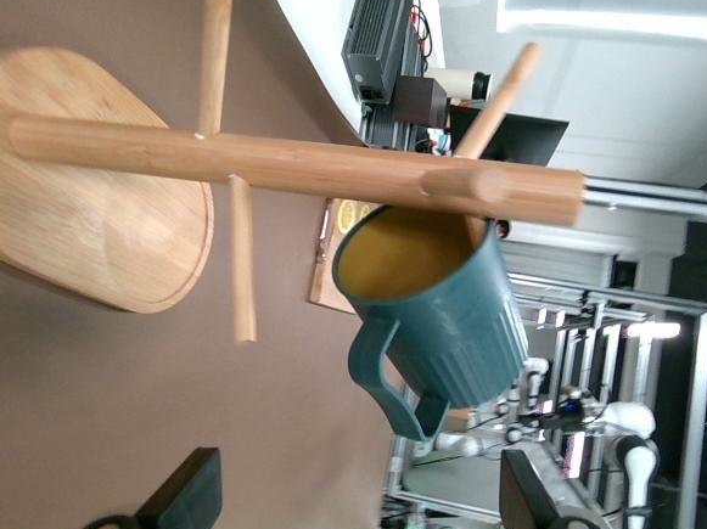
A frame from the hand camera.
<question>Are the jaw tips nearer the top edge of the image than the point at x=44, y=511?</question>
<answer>Yes.</answer>
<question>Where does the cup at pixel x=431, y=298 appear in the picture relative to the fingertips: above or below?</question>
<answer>Above.</answer>
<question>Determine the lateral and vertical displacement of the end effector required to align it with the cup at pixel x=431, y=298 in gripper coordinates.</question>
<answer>0.026 m to the right, 0.051 m up.</answer>
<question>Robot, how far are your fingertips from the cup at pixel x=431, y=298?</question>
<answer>0.068 m.</answer>
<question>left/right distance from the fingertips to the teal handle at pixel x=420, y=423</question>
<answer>0.024 m to the right.</answer>
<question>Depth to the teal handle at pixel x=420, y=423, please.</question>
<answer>0.238 m.</answer>
